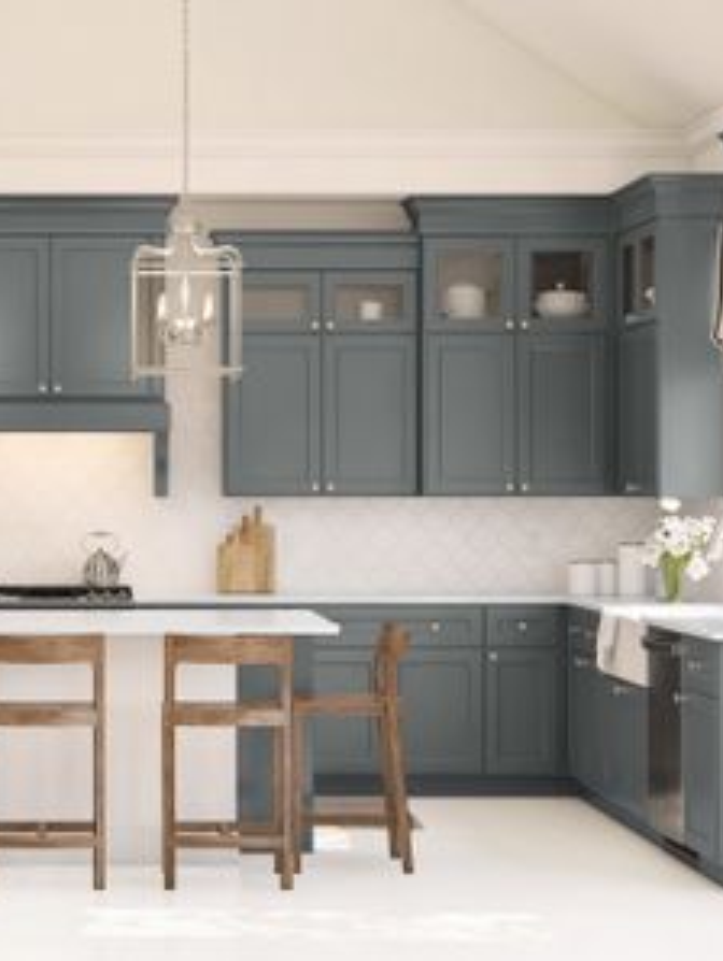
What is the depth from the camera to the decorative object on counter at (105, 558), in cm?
1048.4
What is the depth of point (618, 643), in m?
8.836
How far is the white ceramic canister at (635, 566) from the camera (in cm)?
1010.2
